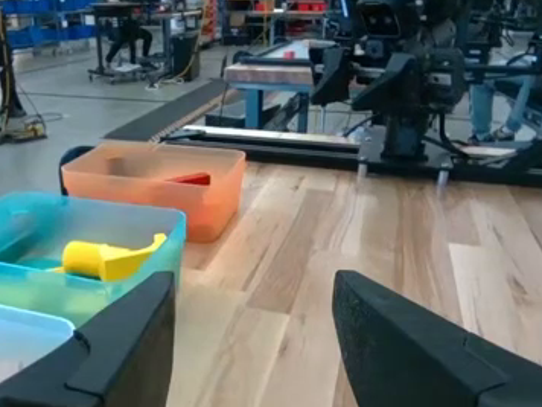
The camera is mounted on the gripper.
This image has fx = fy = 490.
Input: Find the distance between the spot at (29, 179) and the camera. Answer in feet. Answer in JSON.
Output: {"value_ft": 9.7}
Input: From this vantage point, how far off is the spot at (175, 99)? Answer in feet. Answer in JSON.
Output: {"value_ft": 14.8}
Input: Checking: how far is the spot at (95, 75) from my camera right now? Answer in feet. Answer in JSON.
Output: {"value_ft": 16.8}
